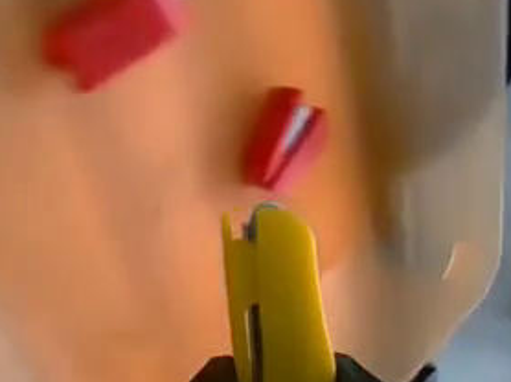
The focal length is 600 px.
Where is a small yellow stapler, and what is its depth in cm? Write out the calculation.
Pixel: (278, 331)
Edges: (230, 331), (325, 321)
Span in pixels = √((325 − 230)² + (331 − 321)²) = 96 px
Real span ≈ 1.5 cm
Depth = focal length × real span ÷ span in pixels = 600 × 1.5 ÷ 96 = 9.4 cm
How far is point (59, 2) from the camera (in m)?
0.169
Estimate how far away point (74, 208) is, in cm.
19.3
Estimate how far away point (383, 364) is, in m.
0.305
